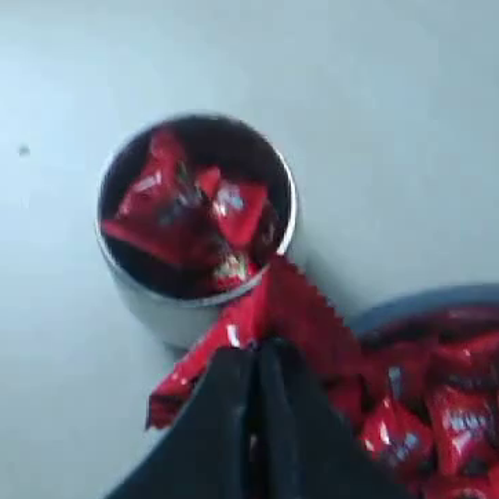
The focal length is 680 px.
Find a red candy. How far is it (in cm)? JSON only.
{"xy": [462, 416], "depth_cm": 24.1}
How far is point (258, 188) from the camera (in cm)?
23.8
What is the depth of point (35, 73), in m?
0.330
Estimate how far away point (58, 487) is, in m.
0.259
